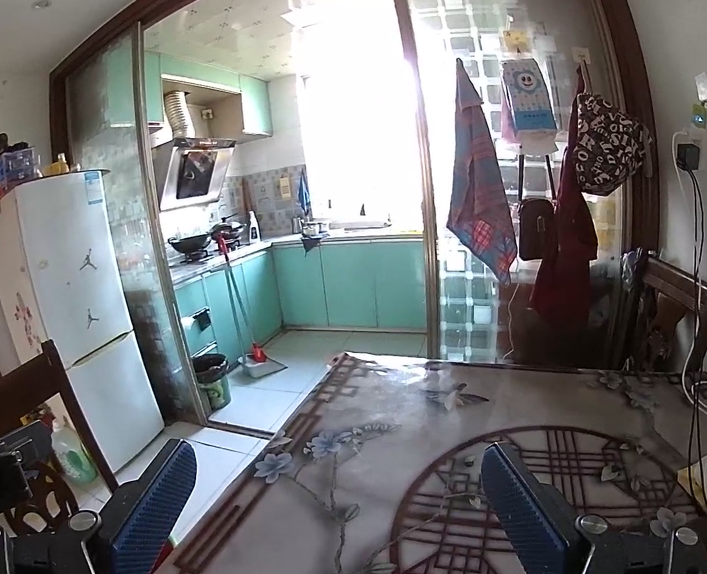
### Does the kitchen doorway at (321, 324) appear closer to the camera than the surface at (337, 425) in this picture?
no

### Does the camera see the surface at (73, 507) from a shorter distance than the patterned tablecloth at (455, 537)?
no

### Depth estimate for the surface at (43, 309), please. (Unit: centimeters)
118.6 cm

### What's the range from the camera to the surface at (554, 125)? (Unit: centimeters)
88.5 cm

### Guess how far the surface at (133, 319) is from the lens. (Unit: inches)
72.1 in

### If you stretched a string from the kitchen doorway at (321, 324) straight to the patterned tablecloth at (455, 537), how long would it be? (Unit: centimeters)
275.1 cm

